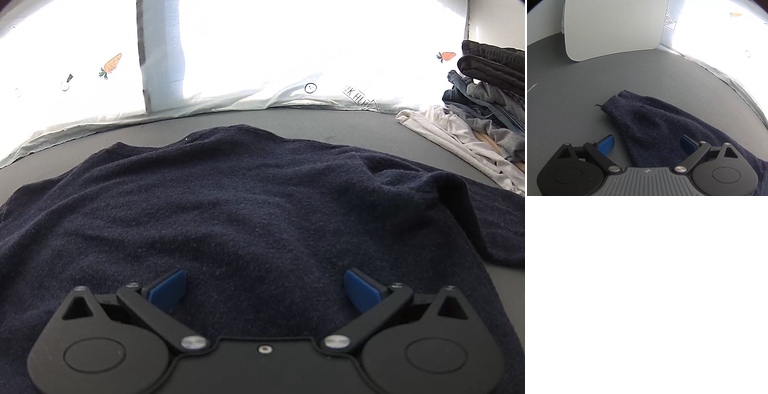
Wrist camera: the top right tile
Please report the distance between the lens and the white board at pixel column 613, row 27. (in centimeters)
The camera is 26.2 centimeters from the white board at pixel column 613, row 27.
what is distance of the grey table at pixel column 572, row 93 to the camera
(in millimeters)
Around 211 millimeters.
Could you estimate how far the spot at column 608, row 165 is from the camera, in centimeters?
I'd say 6.4 centimeters.
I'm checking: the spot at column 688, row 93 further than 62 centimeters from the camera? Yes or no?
no
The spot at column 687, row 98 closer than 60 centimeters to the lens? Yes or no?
yes
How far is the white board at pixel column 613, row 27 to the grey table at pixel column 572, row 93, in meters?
That's roughly 0.228 meters.
